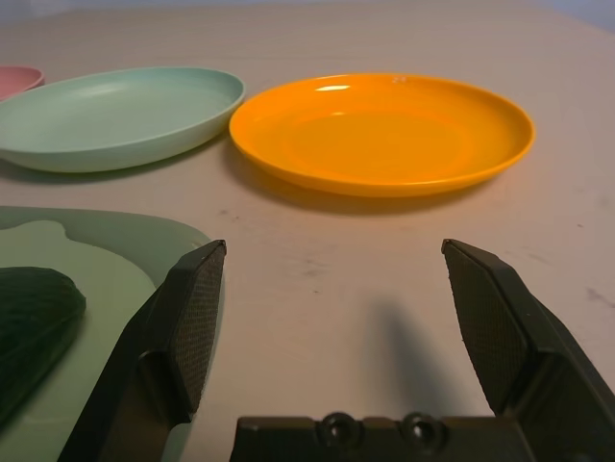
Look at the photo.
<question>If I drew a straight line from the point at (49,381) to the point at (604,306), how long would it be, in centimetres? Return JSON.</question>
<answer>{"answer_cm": 21.1}</answer>
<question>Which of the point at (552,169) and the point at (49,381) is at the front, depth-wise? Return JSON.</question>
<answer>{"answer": "point at (49,381)"}</answer>
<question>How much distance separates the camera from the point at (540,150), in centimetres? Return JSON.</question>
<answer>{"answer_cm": 24.8}</answer>
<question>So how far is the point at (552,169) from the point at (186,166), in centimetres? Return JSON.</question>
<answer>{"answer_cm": 23.1}</answer>
